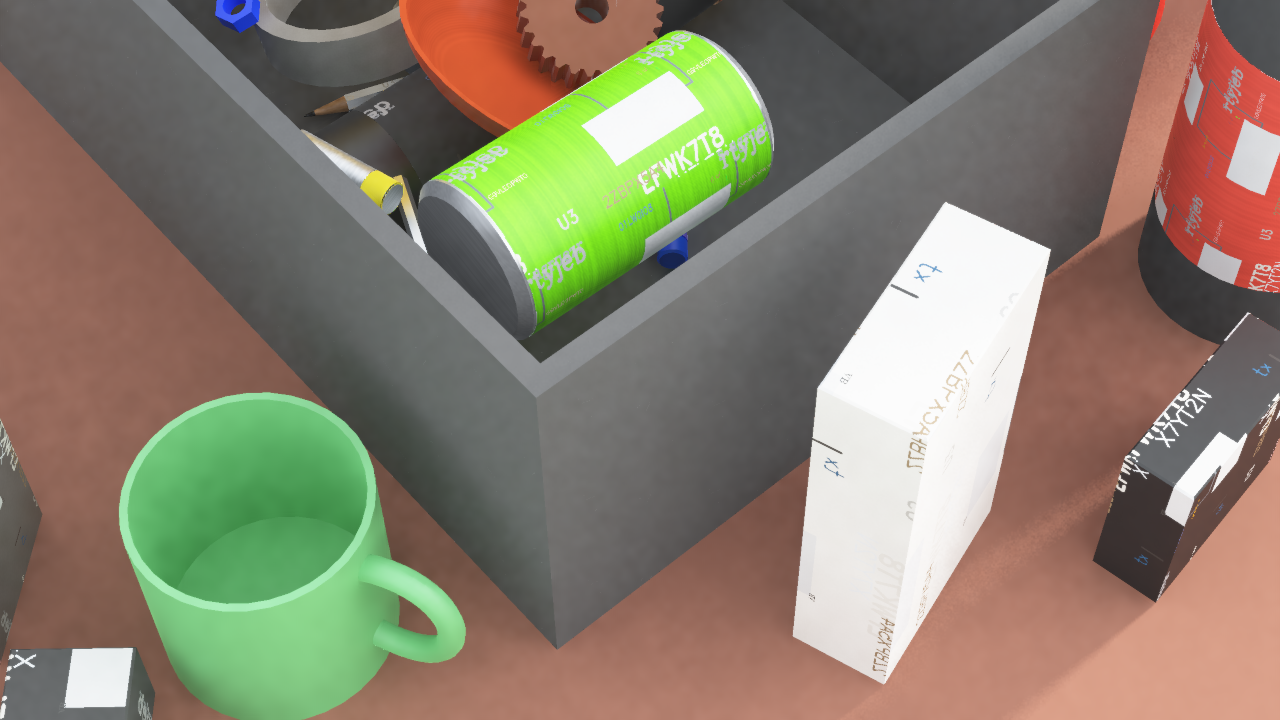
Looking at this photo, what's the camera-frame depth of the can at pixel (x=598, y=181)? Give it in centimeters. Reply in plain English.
The depth of the can at pixel (x=598, y=181) is 78.3 centimeters.
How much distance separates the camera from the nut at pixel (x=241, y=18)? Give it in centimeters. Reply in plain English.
As far as I can tell, the nut at pixel (x=241, y=18) is 93.3 centimeters from the camera.
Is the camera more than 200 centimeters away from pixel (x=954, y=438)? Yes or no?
No.
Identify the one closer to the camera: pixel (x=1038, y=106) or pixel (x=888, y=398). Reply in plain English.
The nearer to the camera, of pixel (x=1038, y=106) and pixel (x=888, y=398), is pixel (x=888, y=398).
